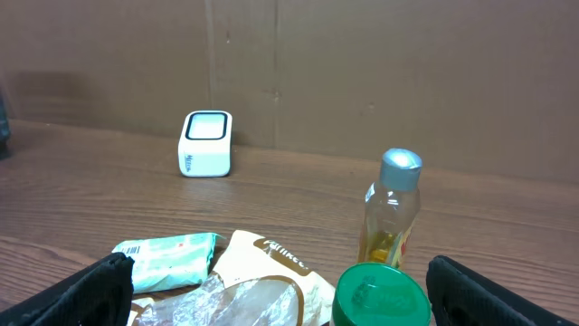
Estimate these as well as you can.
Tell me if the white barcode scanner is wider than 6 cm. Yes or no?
yes
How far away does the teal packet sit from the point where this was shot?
Looks like 31.2 cm.
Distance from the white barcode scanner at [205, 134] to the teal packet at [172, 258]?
It comes to 26.4 cm.
